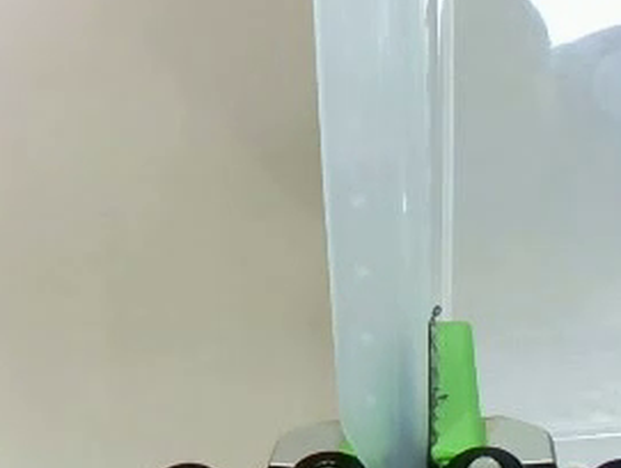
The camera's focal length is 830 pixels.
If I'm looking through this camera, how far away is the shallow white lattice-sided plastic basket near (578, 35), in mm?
198 mm
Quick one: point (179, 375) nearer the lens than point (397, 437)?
No
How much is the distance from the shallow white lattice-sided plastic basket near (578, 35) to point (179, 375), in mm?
173 mm
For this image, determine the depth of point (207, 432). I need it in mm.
295 mm
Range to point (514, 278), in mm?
226 mm
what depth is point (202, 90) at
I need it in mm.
230 mm
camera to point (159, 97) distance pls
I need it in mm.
234 mm
